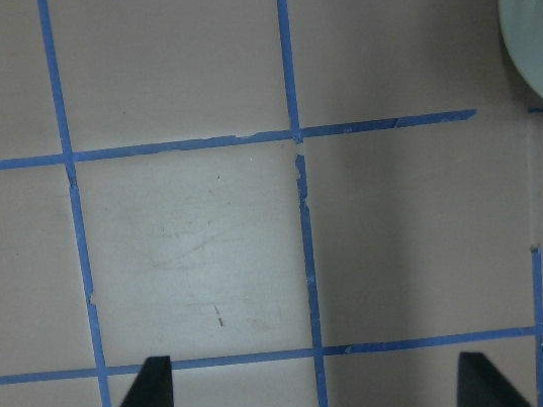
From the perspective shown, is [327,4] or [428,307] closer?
[327,4]

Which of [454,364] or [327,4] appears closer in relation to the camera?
[327,4]

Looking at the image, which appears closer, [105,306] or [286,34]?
[286,34]

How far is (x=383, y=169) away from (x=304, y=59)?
0.137m

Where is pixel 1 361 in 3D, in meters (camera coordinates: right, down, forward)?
(-0.296, 0.173, 0.517)

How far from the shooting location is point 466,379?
0.138 m

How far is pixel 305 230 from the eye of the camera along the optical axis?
490 mm

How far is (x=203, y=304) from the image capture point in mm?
504

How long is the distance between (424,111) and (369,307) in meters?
0.212

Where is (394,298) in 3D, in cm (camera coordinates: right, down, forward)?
(13.1, 10.1, 49.9)

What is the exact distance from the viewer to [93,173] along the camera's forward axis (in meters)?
0.486

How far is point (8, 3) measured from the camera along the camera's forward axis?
1.519 feet

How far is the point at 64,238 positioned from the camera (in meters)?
0.497

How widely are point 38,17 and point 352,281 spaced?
0.416 metres

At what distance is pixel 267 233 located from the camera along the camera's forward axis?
1.613 ft

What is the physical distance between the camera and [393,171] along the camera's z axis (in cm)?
48.0

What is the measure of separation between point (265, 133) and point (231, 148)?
3.8 cm

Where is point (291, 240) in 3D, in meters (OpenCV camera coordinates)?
(0.021, 0.039, 0.492)

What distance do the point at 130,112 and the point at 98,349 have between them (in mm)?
259

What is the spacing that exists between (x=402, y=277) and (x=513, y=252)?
0.117 m

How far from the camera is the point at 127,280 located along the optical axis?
502 mm
